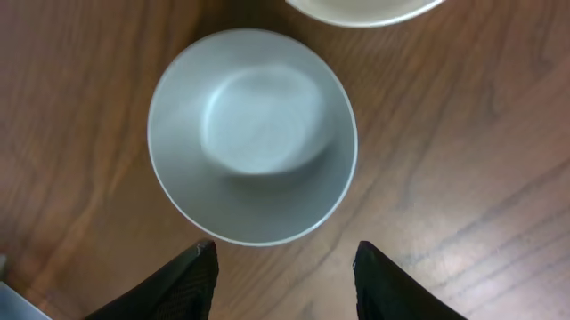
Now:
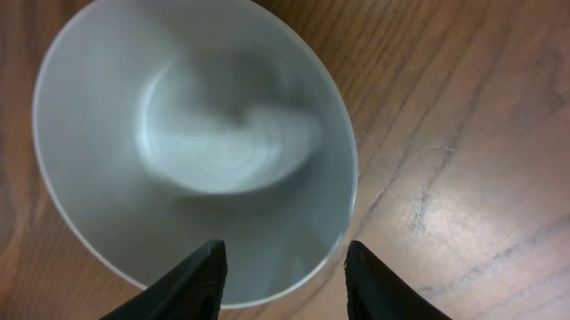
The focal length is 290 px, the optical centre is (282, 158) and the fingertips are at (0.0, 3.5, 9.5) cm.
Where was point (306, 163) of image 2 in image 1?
[322, 154]
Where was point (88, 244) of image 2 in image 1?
[167, 194]
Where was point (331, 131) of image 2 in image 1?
[341, 128]
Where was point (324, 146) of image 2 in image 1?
[335, 140]
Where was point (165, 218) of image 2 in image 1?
[214, 189]
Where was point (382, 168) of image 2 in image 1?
[376, 160]
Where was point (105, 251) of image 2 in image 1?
[177, 201]
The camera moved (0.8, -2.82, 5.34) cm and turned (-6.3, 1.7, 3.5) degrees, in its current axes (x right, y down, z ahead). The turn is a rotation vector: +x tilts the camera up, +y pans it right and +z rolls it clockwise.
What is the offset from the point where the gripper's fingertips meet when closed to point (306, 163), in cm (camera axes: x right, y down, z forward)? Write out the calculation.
Same point in image 1: (322, 154)
Lens distortion: small
With the camera's turn undone = (322, 154) rotated by (6.3, -1.7, -3.5) degrees = (312, 120)
Shift in y = 120 − 163 = -43 px
Pixels from centre = 120 − 158 = -38 px
Depth = (focal length × move down − pixels from centre × move ahead) / shift = (290 × (-2.82) − (-38) × 5.34) / (-43) = (-817.8 − (-202.92)) / (-43) = -614.88 / (-43) = 14.3 cm
Right of the camera = (x − centre x) × depth / focal length = (306 − 282) × 14.3 / 290 = 1.2 cm
Down from the camera = (y − centre y) × depth / focal length = (163 − 158) × 14.3 / 290 = 0.2 cm
Offset = (right, down, depth) − fingertips = (1.2, 0.2, 14.3) − (0.0, 3.5, 9.5) = (1.2, -3.3, 4.8) cm
Would closing now pinch that exact spot? no
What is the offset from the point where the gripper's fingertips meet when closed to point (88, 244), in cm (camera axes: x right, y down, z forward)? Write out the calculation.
Same point in image 1: (167, 194)
Lens distortion: small
With the camera's turn undone = (167, 194) rotated by (6.3, -1.7, -3.5) degrees = (159, 169)
Shift in y = 169 − 244 = -75 px
Pixels from centre = 169 − 158 = 11 px
Depth = (focal length × move down − pixels from centre × move ahead) / shift = (290 × (-2.82) − 11 × 5.34) / (-75) = (-817.8 − 58.74) / (-75) = -876.54 / (-75) = 11.7 cm
Right of the camera = (x − centre x) × depth / focal length = (88 − 282) × 11.7 / 290 = -7.8 cm
Down from the camera = (y − centre y) × depth / focal length = (244 − 158) × 11.7 / 290 = 3.5 cm
Offset = (right, down, depth) − fingertips = (-7.8, 3.5, 11.7) − (0.0, 3.5, 9.5) = (-7.8, 0.0, 2.2) cm
Would closing now pinch that exact spot? no
